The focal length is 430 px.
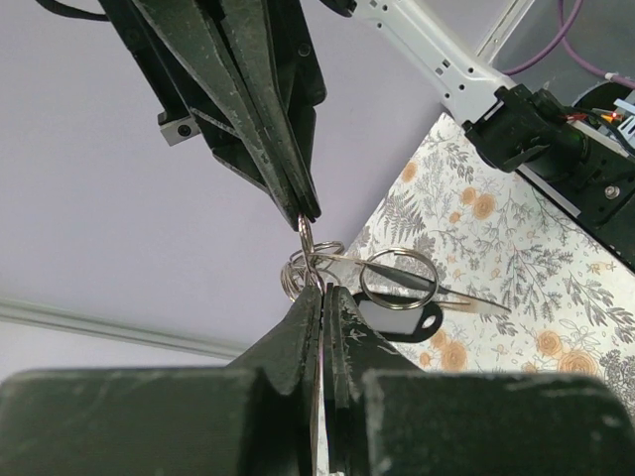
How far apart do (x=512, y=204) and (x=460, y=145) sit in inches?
6.65

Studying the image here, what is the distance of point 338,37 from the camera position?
26.76 inches

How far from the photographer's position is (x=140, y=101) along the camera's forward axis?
0.68m

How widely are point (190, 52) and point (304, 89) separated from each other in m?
0.06

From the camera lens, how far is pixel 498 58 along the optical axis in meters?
0.68

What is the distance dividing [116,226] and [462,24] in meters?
0.71

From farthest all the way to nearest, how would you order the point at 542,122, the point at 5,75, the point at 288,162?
the point at 5,75 → the point at 542,122 → the point at 288,162

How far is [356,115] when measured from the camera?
29.99 inches

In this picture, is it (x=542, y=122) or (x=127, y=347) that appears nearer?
(x=542, y=122)

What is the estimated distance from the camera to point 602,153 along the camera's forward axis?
46.1 cm

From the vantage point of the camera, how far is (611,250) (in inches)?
17.23

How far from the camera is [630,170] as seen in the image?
16.85 inches

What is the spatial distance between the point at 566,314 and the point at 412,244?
0.30 m

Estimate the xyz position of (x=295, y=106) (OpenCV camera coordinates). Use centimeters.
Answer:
(-1.0, -5.9, 19.1)

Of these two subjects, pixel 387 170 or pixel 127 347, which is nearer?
pixel 387 170

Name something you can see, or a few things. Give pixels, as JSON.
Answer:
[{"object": "keyring", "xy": [295, 270]}, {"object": "keys", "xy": [409, 319]}]

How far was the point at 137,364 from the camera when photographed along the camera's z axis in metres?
0.91

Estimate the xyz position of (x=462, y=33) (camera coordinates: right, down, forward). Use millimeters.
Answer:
(248, -349, 716)
